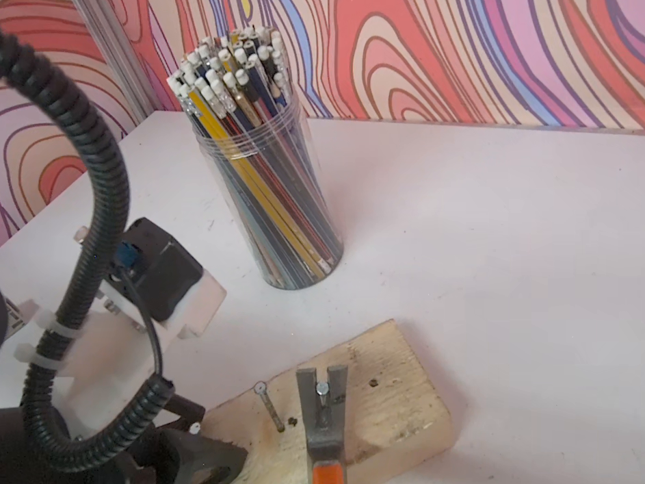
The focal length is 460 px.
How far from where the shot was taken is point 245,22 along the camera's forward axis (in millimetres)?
649

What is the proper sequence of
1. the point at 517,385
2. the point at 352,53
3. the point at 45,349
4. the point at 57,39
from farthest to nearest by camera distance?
1. the point at 57,39
2. the point at 352,53
3. the point at 517,385
4. the point at 45,349

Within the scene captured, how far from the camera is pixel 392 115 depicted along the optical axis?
0.618 meters

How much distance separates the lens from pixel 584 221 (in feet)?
1.271

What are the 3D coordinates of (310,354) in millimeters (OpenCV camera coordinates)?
(-9, 86, 365)

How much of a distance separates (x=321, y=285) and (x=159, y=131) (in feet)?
1.518

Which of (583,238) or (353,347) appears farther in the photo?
(583,238)

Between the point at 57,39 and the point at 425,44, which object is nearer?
the point at 425,44

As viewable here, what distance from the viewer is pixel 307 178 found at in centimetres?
37.7

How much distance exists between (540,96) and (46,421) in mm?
524

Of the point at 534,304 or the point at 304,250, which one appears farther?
the point at 304,250

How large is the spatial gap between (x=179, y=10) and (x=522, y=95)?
0.481m

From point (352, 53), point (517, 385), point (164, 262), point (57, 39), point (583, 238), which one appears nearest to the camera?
point (164, 262)

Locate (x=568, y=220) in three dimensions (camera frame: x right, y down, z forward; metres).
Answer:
(0.212, -0.016, 0.392)

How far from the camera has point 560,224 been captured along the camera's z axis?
1.286ft

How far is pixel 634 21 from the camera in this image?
43.3 centimetres

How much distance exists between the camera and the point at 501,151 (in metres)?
0.484

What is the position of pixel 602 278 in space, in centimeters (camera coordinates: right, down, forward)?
(21.3, 2.7, 34.2)

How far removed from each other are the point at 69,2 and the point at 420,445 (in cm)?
75.0

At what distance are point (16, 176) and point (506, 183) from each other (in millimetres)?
647

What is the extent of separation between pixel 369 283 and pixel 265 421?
15.6cm

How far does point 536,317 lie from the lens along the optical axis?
0.333m

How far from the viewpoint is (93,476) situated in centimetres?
19.0
